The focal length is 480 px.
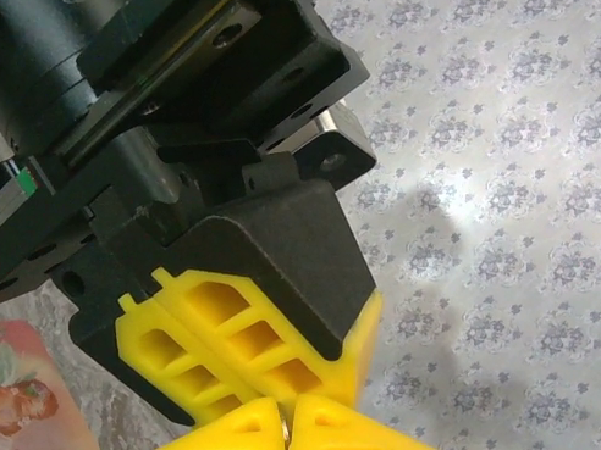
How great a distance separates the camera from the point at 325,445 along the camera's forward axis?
0.071 metres

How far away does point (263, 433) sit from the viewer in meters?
0.075

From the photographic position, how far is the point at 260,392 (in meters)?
0.092

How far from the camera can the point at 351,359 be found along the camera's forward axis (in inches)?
3.35

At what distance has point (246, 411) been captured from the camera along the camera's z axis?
0.272 feet

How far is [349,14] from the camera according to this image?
1.595 ft

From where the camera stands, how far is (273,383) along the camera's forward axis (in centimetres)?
9.0

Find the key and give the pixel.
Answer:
[286, 431]
